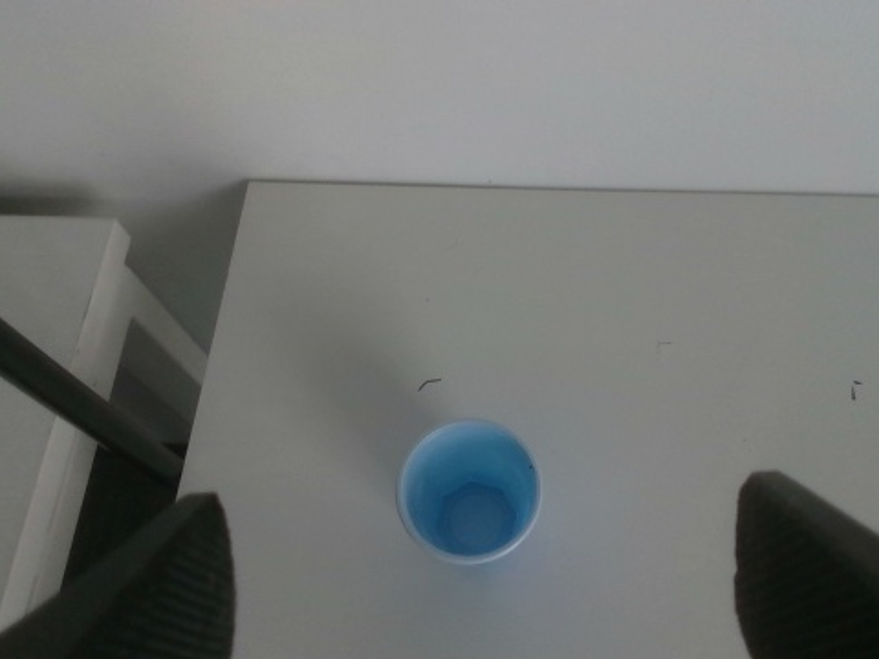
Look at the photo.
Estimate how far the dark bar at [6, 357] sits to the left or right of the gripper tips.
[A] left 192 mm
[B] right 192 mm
A
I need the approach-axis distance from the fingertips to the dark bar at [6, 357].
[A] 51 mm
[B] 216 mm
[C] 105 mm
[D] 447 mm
B
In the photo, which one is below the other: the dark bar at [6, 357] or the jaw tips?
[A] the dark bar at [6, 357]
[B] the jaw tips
B
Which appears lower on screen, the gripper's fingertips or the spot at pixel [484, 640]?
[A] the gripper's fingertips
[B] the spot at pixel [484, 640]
B
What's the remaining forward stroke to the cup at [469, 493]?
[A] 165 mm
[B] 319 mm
B
